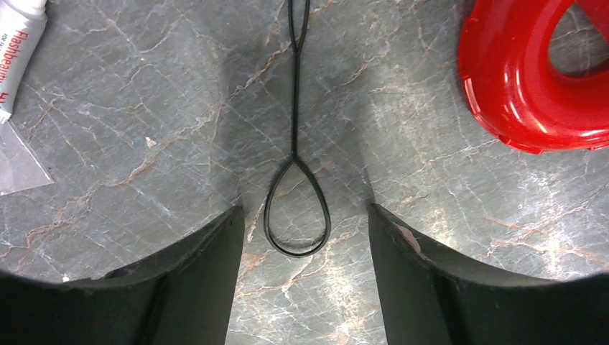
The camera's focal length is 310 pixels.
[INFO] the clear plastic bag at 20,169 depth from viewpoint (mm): 140
